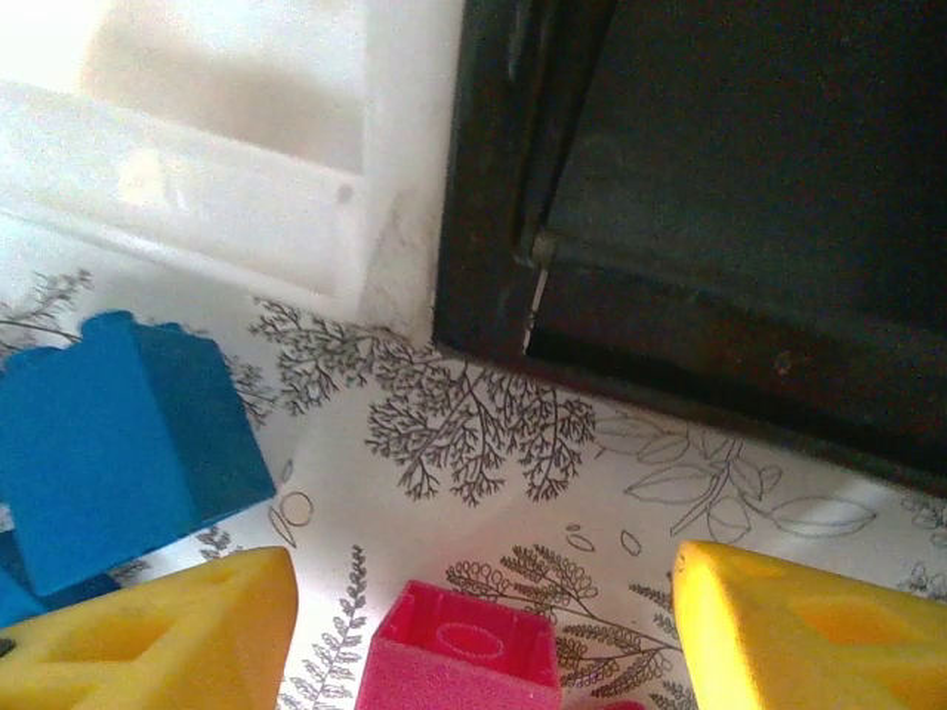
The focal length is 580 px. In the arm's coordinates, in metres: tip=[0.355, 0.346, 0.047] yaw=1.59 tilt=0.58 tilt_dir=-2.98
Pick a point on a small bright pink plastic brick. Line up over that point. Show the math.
Small bright pink plastic brick: at (449, 650)
Where the gripper would land: (496, 541)
Offset right in the picture ≈ -0.006 m
Offset up in the picture ≈ -0.014 m
Picture right, in the arm's axes = (cos(yaw), sin(yaw)) = (cos(1.59), sin(1.59)) = (-0.019, 1.000)
Picture up, in the arm's axes = (-sin(yaw), cos(yaw)) = (-1.000, -0.019)
Move = offset right × picture right + offset up × picture up = -0.006 × (-0.019, 1.000) + (-0.014) × (-1.000, -0.019) = (0.014, -0.006) m
New position = tip + move = (0.355, 0.346) + (0.014, -0.006) = (0.369, 0.340) m
Distance to move = √(0.014² + (-0.006)²) = 0.015 m
Lined up to begin with (within 0.02 m)? 0.015 < 0.02, so yes
